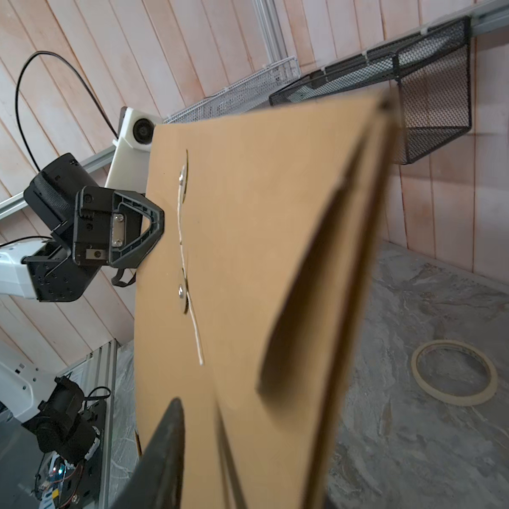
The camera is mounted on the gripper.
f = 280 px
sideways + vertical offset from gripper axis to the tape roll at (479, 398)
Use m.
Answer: Right by 0.317m, down by 0.224m
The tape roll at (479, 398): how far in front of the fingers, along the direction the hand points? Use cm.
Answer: 18.1cm
